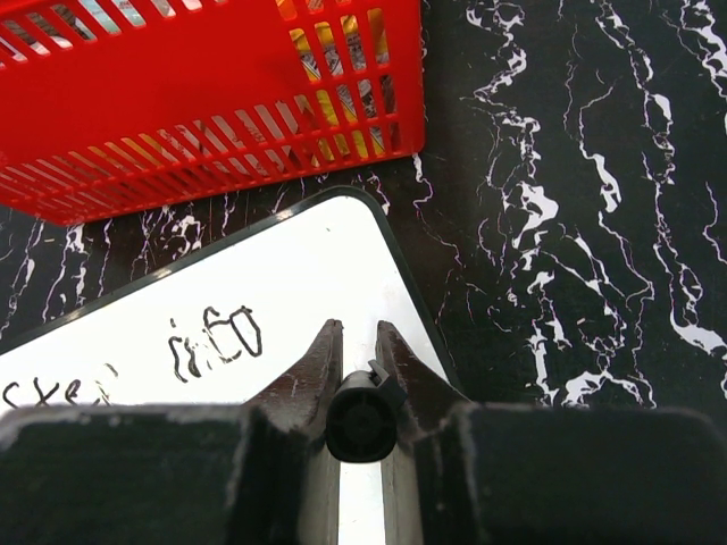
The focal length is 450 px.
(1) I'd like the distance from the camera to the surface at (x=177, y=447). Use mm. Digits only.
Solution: 32
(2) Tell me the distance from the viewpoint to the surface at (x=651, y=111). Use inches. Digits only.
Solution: 13.7
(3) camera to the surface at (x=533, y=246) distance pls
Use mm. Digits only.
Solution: 333
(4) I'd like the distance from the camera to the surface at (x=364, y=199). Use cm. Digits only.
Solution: 21.9
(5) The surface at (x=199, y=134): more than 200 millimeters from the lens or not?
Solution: Yep
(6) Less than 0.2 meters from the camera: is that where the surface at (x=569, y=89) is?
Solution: Nope
